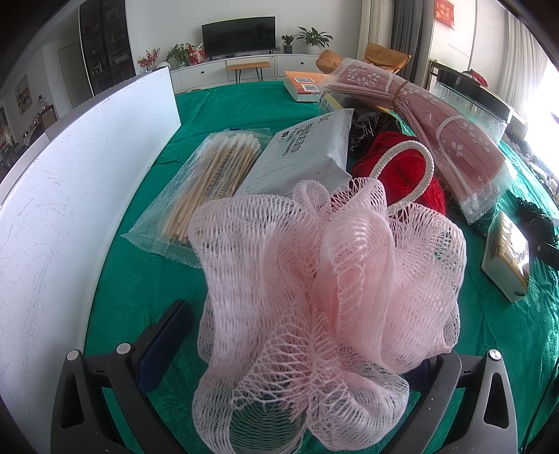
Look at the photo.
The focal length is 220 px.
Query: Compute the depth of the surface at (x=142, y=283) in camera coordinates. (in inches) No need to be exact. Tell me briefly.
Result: Depth: 5in.
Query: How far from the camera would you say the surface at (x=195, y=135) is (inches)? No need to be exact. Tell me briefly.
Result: 9in or so.
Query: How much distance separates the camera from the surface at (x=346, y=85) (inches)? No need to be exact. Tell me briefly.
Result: The surface at (x=346, y=85) sits about 6in away.
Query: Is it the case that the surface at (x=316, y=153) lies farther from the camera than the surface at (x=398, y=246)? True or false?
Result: True.
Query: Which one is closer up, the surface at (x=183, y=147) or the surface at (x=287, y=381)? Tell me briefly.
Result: The surface at (x=287, y=381) is in front.
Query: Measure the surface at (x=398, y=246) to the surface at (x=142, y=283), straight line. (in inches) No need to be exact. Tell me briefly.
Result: Estimated: 6in.
